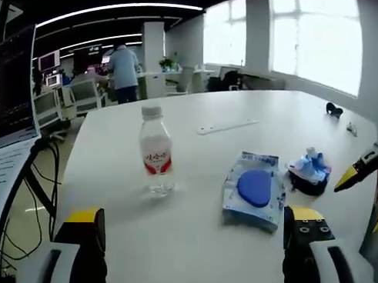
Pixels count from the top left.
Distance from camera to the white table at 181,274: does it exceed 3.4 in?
yes

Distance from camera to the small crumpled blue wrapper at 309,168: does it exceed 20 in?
no

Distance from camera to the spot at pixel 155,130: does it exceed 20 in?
no

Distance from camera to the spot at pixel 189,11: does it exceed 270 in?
no

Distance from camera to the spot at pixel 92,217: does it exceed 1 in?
yes

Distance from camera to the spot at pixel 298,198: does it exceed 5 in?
yes

